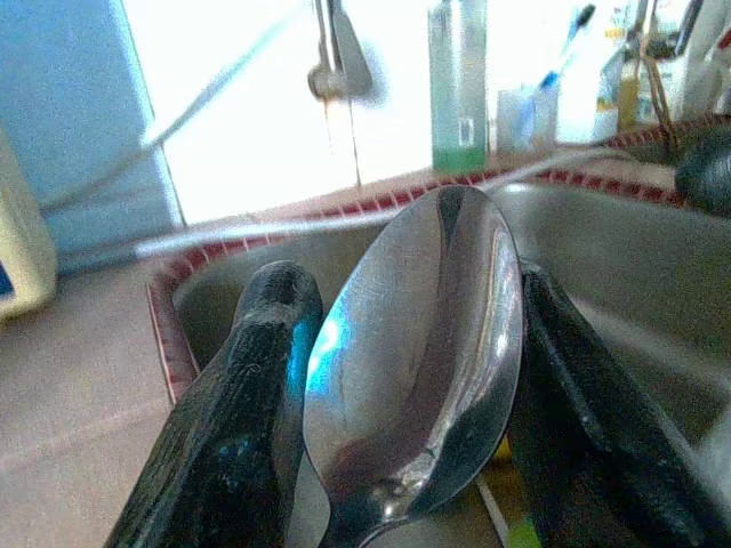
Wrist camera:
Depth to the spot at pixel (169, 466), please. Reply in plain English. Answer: Relative to the camera, the spot at pixel (169, 466) sits at a depth of 58 mm.
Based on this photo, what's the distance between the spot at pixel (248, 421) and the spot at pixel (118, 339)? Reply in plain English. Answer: Measured point to point, the spot at pixel (248, 421) and the spot at pixel (118, 339) are 223 mm apart.
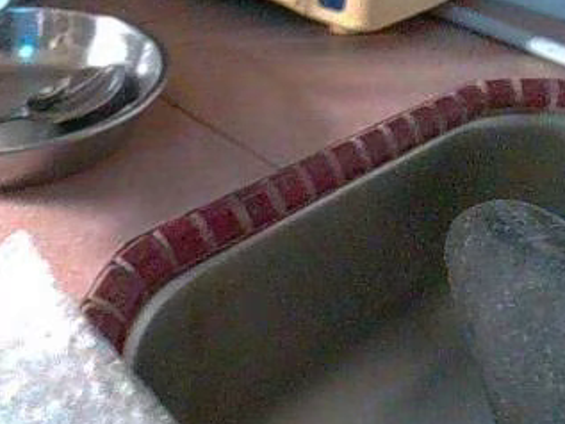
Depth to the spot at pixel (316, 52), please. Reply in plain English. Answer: Relative to the camera, the spot at pixel (316, 52) sits at a depth of 416 mm.
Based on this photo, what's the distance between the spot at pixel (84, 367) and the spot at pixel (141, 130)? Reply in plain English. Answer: Measured point to point, the spot at pixel (84, 367) and the spot at pixel (141, 130) are 174 mm apart.
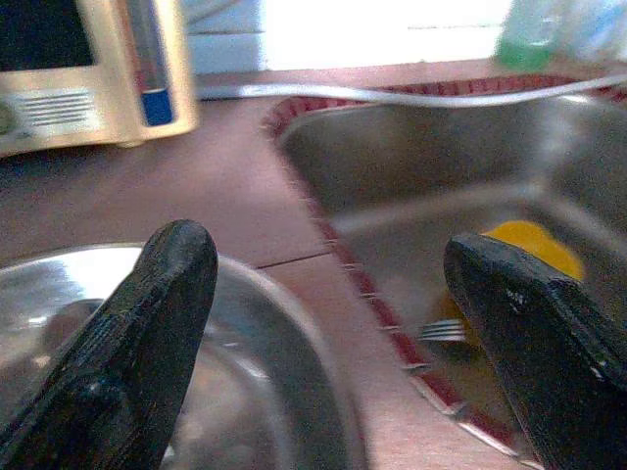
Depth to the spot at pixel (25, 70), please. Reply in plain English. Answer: Relative to the camera, the spot at pixel (25, 70) sits at a depth of 189 mm.
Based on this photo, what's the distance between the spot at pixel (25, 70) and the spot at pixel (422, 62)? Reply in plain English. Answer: Measured point to point, the spot at pixel (25, 70) and the spot at pixel (422, 62) are 407 mm apart.
